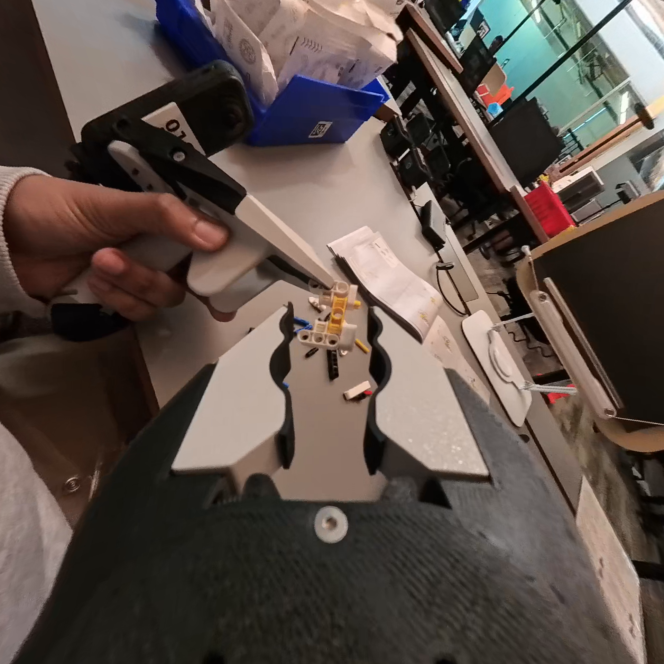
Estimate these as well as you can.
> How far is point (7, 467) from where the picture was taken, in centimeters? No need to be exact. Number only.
12
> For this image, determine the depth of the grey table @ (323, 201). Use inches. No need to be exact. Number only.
17
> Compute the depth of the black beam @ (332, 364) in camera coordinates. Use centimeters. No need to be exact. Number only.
30
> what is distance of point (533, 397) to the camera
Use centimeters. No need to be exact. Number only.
63
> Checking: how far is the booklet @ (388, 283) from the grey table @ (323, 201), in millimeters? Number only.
158
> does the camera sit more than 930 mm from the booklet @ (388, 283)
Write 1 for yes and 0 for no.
0
